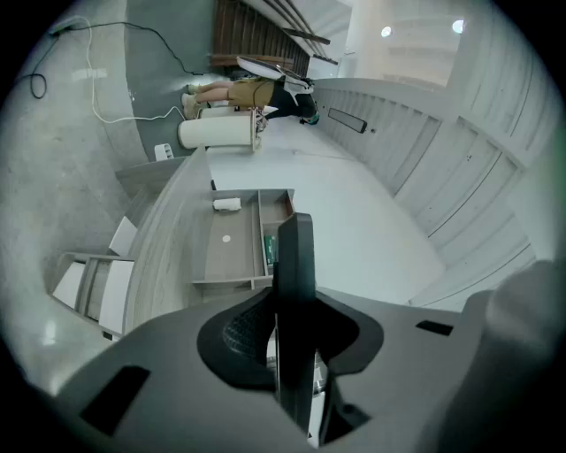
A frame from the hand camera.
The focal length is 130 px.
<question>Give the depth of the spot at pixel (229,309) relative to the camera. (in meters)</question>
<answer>0.071 m</answer>
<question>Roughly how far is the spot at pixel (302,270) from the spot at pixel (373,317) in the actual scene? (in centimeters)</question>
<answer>5.3 cm</answer>
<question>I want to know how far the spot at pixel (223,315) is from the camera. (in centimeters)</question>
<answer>6.3 cm</answer>
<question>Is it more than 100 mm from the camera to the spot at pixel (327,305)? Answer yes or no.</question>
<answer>No</answer>
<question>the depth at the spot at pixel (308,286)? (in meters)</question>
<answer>0.088 m</answer>
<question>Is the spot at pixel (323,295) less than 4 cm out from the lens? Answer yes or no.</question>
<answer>No</answer>
